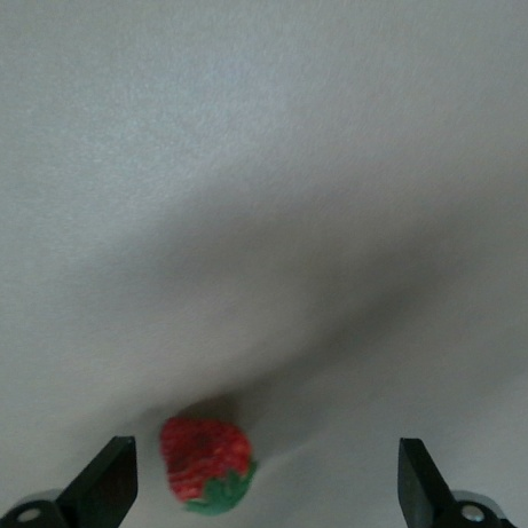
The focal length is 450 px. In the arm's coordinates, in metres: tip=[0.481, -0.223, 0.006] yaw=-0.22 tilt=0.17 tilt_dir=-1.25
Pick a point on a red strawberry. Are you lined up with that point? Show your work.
Red strawberry: at (210, 466)
Going straight down, the gripper lands at: (267, 428)
Gap right in the image: about -0.021 m
Gap up in the image: about 0.001 m
Image right, in the arm's axes = (cos(yaw), sin(yaw)) = (cos(-0.22), sin(-0.22)) = (0.976, -0.218)
Image up, in the arm's axes = (-sin(yaw), cos(yaw)) = (0.218, 0.976)
Move = gap right * image right + gap up * image up = -0.021 * (0.976, -0.218) + 0.001 * (0.218, 0.976) = (-0.020, 0.006) m
New position = tip + move = (0.481, -0.223) + (-0.020, 0.006) = (0.461, -0.217) m
Length of the move = sqrt((-0.020)^2 + 0.006^2) = 0.021 m
Lined up (within 0.02 m)? 0.021 >= 0.02, so no
